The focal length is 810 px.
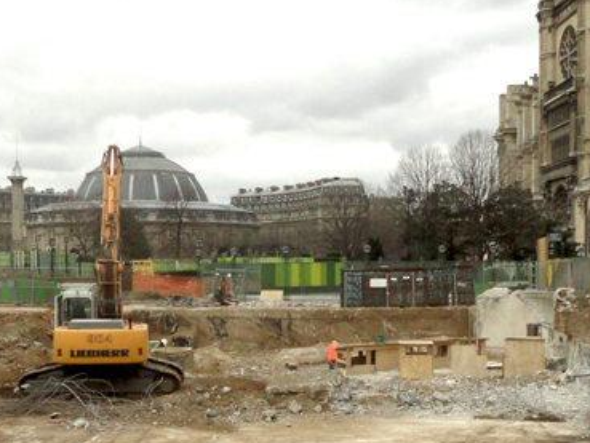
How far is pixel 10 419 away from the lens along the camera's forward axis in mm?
16646

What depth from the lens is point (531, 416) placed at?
16.3 m

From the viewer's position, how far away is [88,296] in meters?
20.2

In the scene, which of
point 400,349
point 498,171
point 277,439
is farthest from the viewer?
point 498,171

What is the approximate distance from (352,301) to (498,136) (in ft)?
159

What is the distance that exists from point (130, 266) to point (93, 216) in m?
35.8

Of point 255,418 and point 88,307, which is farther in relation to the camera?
point 88,307

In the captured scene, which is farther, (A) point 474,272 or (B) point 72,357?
(A) point 474,272

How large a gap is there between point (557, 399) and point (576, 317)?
16.0 ft

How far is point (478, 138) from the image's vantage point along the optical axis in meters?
60.1

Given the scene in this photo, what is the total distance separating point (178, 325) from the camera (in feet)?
102

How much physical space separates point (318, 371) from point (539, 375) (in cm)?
613

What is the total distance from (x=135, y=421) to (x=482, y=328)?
52.1 feet

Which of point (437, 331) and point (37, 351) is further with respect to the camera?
point (437, 331)

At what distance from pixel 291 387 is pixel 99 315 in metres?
5.89

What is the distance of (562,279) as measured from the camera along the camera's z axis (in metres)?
29.9

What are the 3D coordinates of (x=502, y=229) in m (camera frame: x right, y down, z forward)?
(12.56, 0.57, 49.30)

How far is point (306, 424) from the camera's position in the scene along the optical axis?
16.4m

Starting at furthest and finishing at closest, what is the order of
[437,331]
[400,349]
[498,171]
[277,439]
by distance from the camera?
1. [498,171]
2. [437,331]
3. [400,349]
4. [277,439]

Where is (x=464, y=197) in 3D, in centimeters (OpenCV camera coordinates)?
(1009, -133, 4880)

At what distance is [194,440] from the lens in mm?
14710

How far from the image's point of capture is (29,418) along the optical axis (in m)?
16.8

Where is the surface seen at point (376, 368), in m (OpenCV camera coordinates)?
(2.49, 4.50, 24.40)
